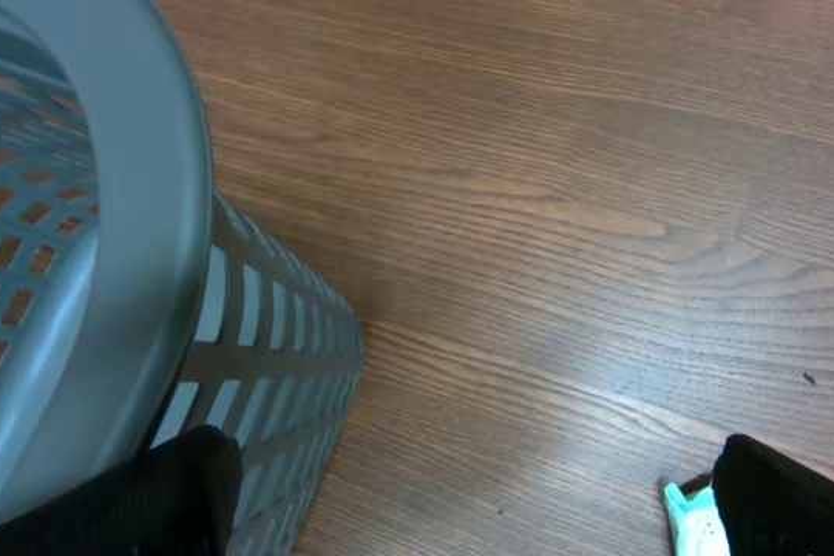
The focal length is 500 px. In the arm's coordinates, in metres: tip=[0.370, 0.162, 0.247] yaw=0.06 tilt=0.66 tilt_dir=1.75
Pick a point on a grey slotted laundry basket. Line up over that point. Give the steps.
Grey slotted laundry basket: pixel (142, 294)
Going straight down, the gripper lands at: (504, 402)
Gap right in the picture ≈ -0.052 m
Gap up in the picture ≈ 0.027 m
Picture right, in the arm's axes = (cos(yaw), sin(yaw)) = (cos(0.06), sin(0.06)) = (0.998, 0.060)
Picture up, in the arm's axes = (-sin(yaw), cos(yaw)) = (-0.060, 0.998)
Move = gap right × picture right + gap up × picture up = -0.052 × (0.998, 0.060) + 0.027 × (-0.060, 0.998) = (-0.054, 0.024) m
New position = tip + move = (0.370, 0.162) + (-0.054, 0.024) = (0.316, 0.186) m
Distance to move = √((-0.054)² + 0.024²) = 0.059 m
Lined up before the move (within 0.02 m)? 0.059 ≥ 0.02, so no
